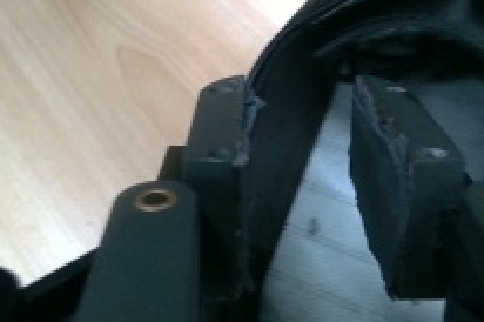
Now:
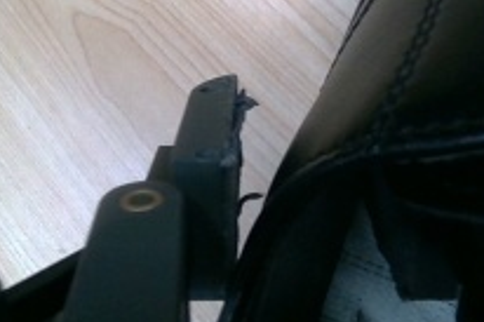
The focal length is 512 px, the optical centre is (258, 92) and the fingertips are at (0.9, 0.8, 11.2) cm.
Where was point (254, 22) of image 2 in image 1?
[250, 52]
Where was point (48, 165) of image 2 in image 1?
[85, 157]
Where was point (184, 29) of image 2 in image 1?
[199, 57]
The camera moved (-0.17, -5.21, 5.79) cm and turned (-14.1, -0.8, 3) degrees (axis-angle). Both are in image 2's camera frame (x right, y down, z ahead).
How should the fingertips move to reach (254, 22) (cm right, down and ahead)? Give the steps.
Match in image 1: (250, 52)
Lens distortion: small
Corrected for the turn = (250, 52) rotated by (14.1, 0.8, -3) degrees = (251, -80)
Parallax in y = -80 - 22 = -102 px
Pixels from centre = -80 - 92 = -172 px
Depth = (focal length * move down - pixels from centre * move ahead) / parallax = (512 * (-5.21) - (-172) * 5.79) / (-102) = (-2667.52 - (-995.88)) / (-102) = -1671.64 / (-102) = 16.4 cm
Right of the camera = (x - centre x) * depth / focal length = (254 - 258) * 16.4 / 512 = -0.1 cm
Down from the camera = (y - centre y) * depth / focal length = (22 - 92) * 16.4 / 512 = -2.2 cm
From the fingertips = (right, down, depth) - fingertips = (-0.1, -2.2, 16.4) - (0.9, 0.8, 11.2) = (-1.0, -3.0, 5.2) cm
If I closed now, would that point be between the fingertips? no
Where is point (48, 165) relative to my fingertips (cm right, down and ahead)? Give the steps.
Match in image 1: (85, 157)
Lens distortion: small
Corrected for the turn = (85, 157) rotated by (14.1, 0.8, -3) degrees = (94, 39)
Parallax in y = 39 - 165 = -126 px
Pixels from centre = 39 - 92 = -53 px
Depth = (focal length * move down - pixels from centre * move ahead) / parallax = (512 * (-5.21) - (-53) * 5.79) / (-126) = (-2667.52 - (-306.87)) / (-126) = -2360.65 / (-126) = 18.7 cm
Right of the camera = (x - centre x) * depth / focal length = (48 - 258) * 18.7 / 512 = -7.7 cm
Down from the camera = (y - centre y) * depth / focal length = (165 - 92) * 18.7 / 512 = 2.7 cm
From the fingertips = (right, down, depth) - fingertips = (-7.7, 2.7, 18.7) - (0.9, 0.8, 11.2) = (-8.6, 1.9, 7.5) cm
If I closed now, would that point be between the fingertips? no
